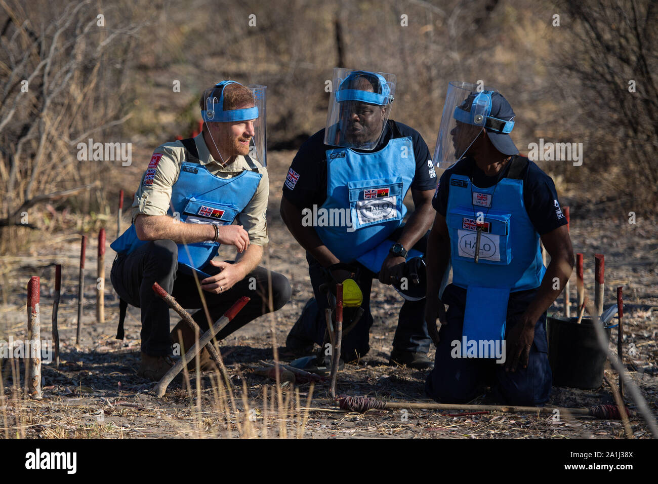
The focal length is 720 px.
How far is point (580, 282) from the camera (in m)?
4.477
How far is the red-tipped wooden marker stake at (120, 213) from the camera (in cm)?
550.6
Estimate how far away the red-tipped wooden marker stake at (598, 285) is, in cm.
414.1
